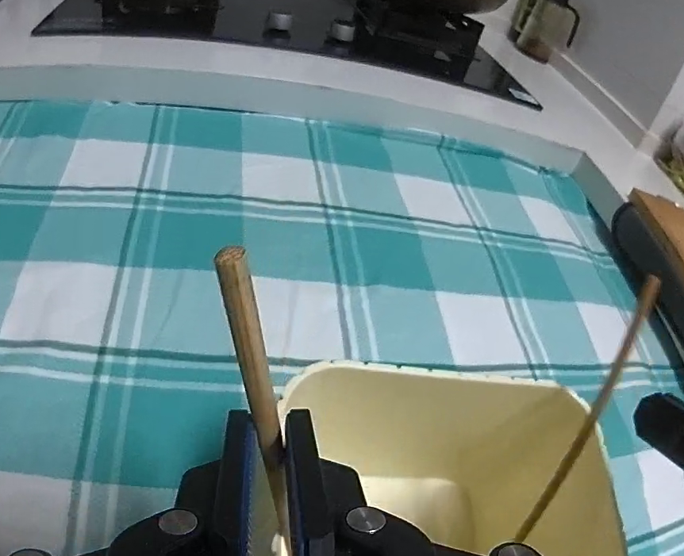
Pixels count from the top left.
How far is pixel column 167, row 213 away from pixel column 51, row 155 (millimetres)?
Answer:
~148 mm
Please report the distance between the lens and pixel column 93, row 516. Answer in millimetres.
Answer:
~224 mm
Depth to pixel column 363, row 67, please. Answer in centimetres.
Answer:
~61.0 cm
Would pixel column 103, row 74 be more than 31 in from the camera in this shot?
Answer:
no
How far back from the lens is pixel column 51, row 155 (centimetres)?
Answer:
~41.2 cm
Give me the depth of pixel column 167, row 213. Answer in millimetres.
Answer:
~401 mm
